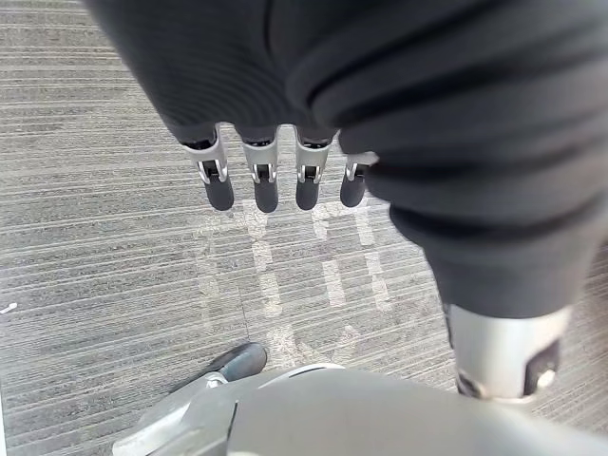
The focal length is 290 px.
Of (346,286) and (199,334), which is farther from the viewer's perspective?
(346,286)

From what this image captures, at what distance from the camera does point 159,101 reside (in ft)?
0.271

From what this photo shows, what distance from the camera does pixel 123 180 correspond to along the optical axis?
59.4 cm

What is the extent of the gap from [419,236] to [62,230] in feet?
2.248

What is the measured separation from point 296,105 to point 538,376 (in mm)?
96

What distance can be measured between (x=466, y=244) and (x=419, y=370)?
0.766 m

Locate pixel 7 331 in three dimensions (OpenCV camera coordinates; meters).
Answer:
(-0.528, 0.166, 0.493)

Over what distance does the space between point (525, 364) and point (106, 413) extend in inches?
26.17

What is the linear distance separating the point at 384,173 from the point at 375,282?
685 mm

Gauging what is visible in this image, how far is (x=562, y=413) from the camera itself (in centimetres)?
82.6

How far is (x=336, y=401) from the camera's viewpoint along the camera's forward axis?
0.097 metres

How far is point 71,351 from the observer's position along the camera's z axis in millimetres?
511

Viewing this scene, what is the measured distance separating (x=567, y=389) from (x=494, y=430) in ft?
3.736

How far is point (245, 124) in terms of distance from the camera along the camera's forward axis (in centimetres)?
8.7

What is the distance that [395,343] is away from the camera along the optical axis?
0.708 metres

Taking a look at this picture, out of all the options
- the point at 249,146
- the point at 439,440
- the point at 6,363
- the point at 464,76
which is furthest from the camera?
the point at 6,363

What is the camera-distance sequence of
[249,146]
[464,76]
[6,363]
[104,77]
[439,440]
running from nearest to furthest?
[464,76], [439,440], [249,146], [6,363], [104,77]

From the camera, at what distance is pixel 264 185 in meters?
0.176

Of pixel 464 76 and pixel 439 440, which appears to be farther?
pixel 439 440

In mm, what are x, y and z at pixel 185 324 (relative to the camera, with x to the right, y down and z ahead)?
(-249, 176, 574)

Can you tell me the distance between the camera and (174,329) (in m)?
0.566

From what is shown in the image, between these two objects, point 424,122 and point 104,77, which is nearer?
point 424,122

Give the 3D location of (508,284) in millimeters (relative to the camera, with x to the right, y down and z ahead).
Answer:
(44, 11, 64)
